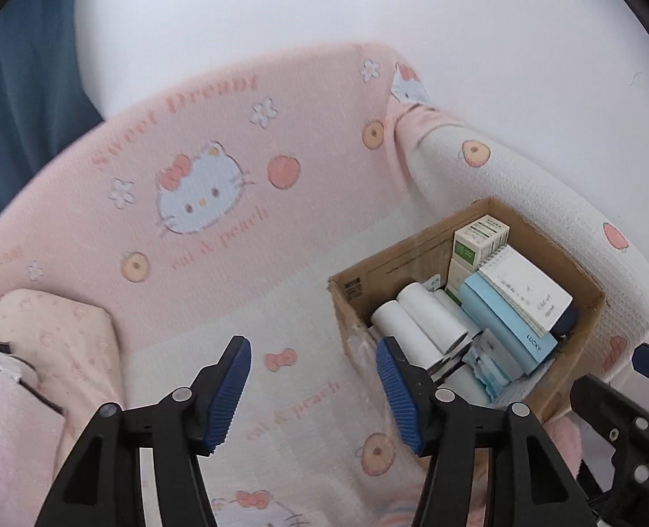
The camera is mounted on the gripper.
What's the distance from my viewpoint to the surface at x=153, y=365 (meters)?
0.448m.
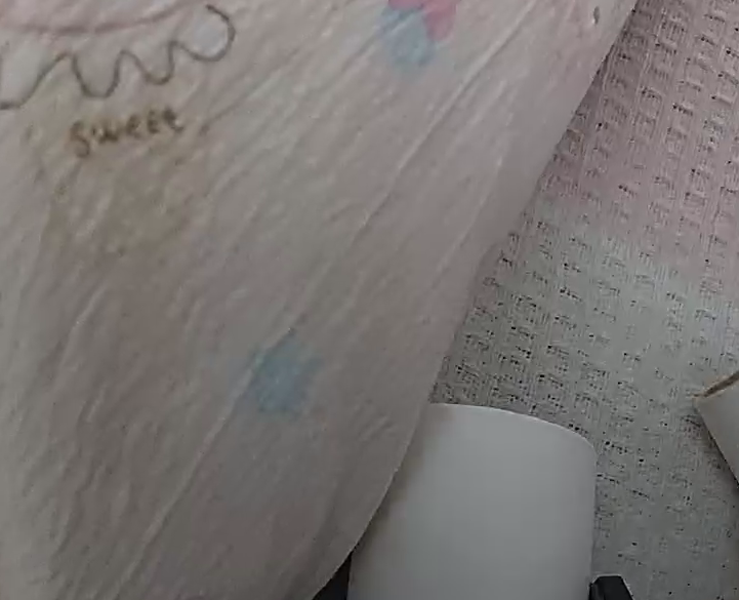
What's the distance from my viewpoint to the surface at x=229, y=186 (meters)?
0.070m.
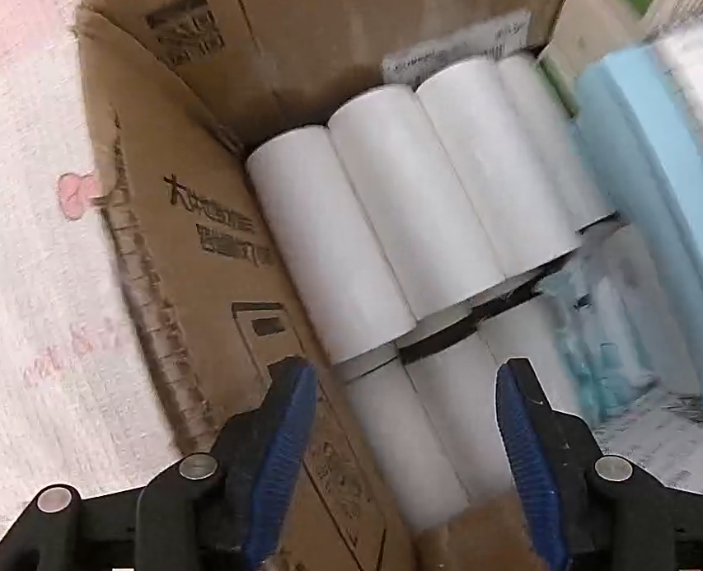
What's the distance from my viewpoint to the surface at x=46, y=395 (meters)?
0.307m.
